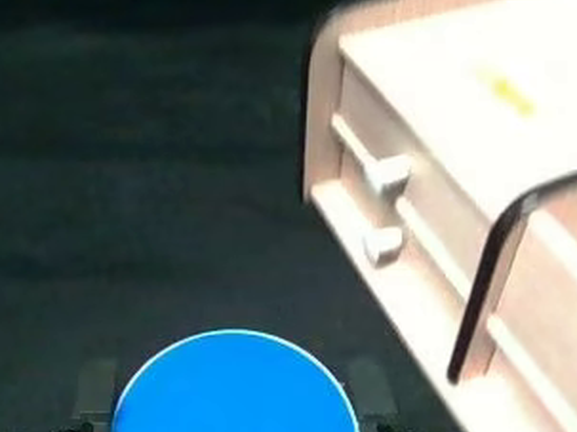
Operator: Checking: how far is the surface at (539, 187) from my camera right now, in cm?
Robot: 21.5 cm
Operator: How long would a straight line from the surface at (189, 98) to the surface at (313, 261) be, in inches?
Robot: 5.0 in
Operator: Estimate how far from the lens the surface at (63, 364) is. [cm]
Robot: 27.9 cm
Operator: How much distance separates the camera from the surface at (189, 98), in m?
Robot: 0.396 m
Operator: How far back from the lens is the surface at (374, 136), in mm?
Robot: 290 mm
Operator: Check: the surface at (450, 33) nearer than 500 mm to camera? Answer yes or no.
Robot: yes
